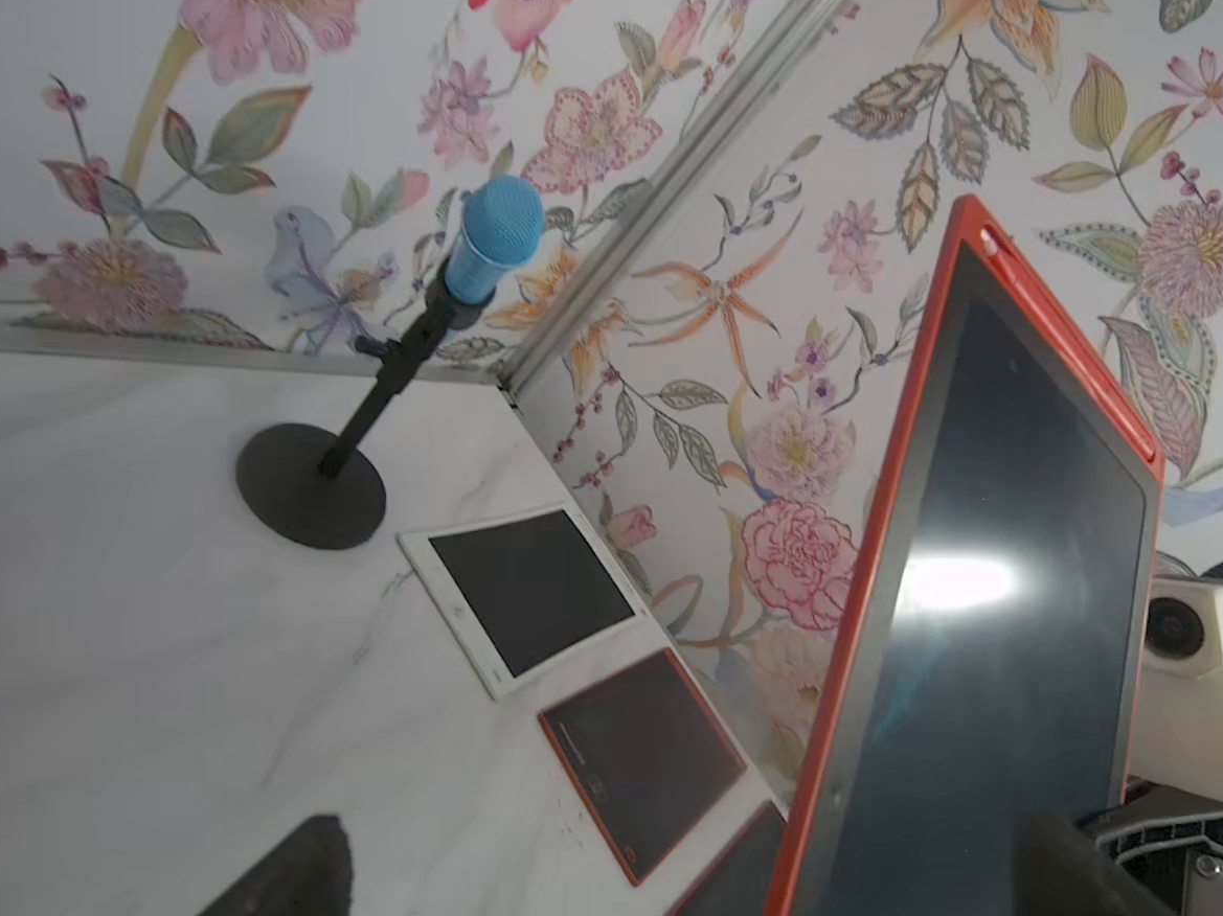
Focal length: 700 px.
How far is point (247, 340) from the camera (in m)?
0.630
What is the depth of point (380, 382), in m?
0.510
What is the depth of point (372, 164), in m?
0.580
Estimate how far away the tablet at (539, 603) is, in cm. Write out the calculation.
True span ≈ 14.4 cm
Opposite edges: (491, 520), (570, 656)
Span in pixels = √((570 − 491)² + (656 − 520)²) = 157 px
Depth = focal length × true span / span in pixels = 700 × 14.4 / 157 = 64.2 cm
